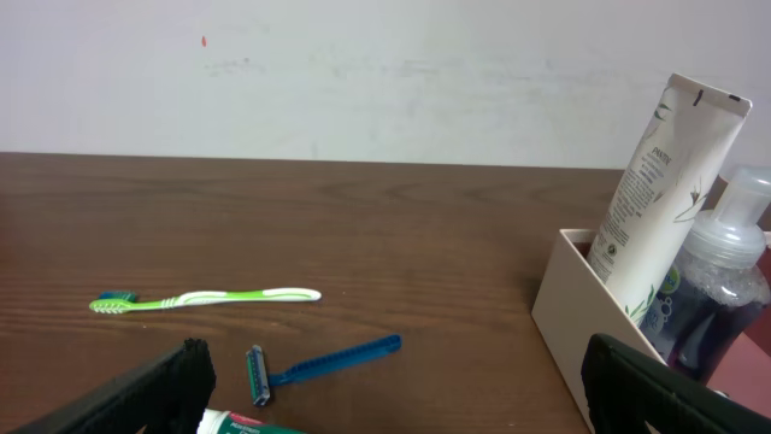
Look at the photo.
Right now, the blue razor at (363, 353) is twenty-two centimetres from the gripper tips.
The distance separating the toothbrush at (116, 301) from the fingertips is thirty-three centimetres.
